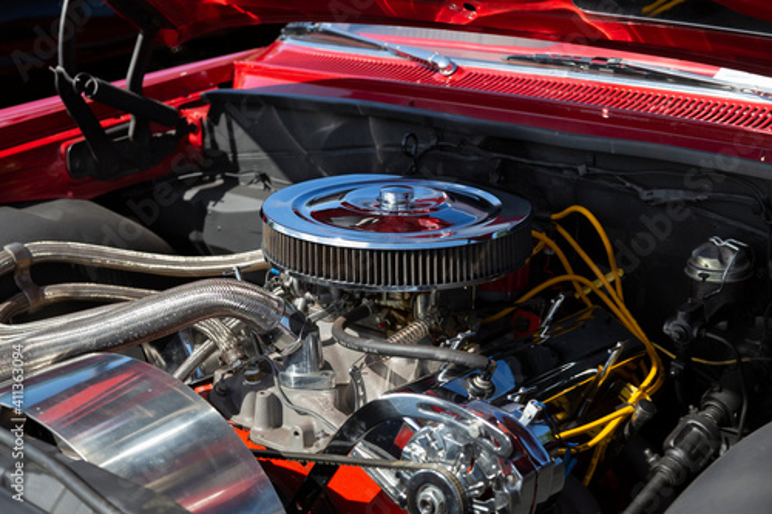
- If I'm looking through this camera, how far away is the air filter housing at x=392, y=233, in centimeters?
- approx. 164.5 centimeters
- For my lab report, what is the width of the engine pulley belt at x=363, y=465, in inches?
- approx. 0.4 inches
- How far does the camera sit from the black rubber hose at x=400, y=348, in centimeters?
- approx. 160.4 centimeters
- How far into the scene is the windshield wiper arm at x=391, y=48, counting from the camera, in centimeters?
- approx. 226.4 centimeters
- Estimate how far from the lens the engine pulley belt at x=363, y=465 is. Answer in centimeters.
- approx. 152.2 centimeters
